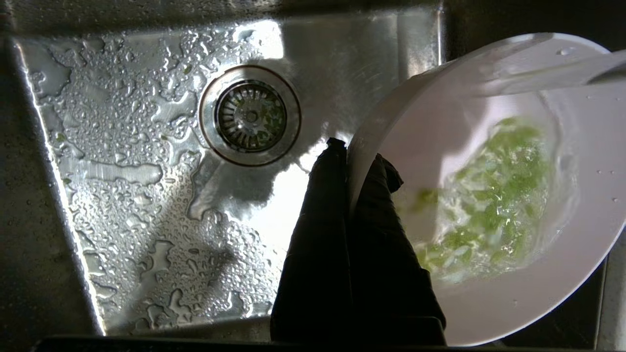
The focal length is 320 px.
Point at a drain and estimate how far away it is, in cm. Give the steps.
Position in the image: (248, 105)
Edge pixels: (220, 76), (280, 156)
Span in the image = √((280 - 220)² + (156 - 76)²) = 100 px
Actual span ≈ 11.7 cm
Distance from the camera = focal length · actual span / span in the image = 320 · 11.7 / 100 = 37.4 cm
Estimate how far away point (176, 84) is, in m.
0.366
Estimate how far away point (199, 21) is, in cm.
34.5
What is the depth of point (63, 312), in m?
0.394
